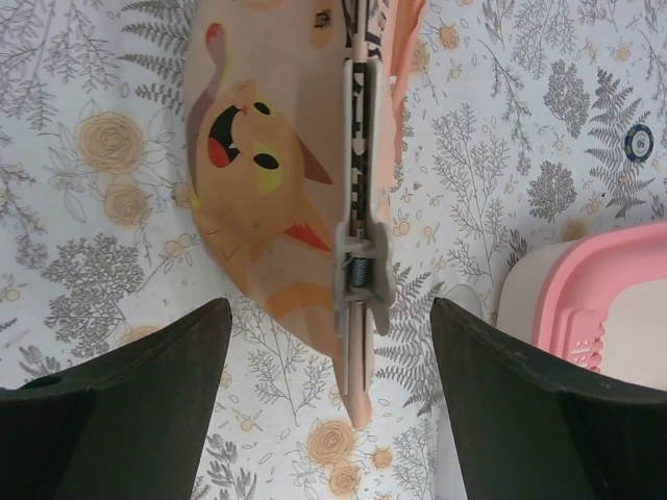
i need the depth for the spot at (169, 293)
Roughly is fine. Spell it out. Twelve inches
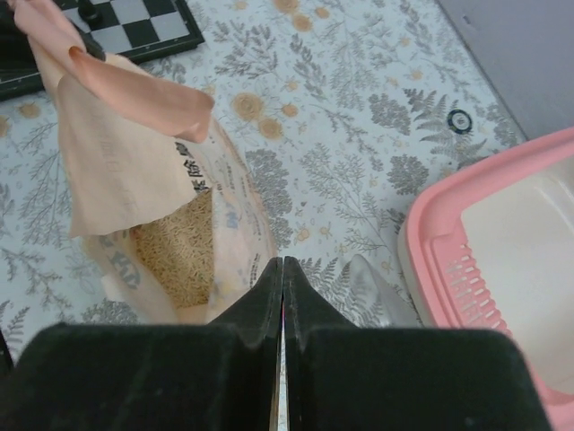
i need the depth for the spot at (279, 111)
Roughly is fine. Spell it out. Eighteen inches
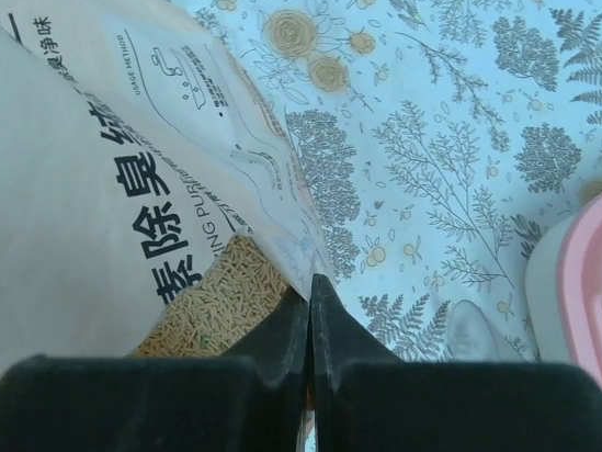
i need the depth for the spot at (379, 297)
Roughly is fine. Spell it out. Twelve inches
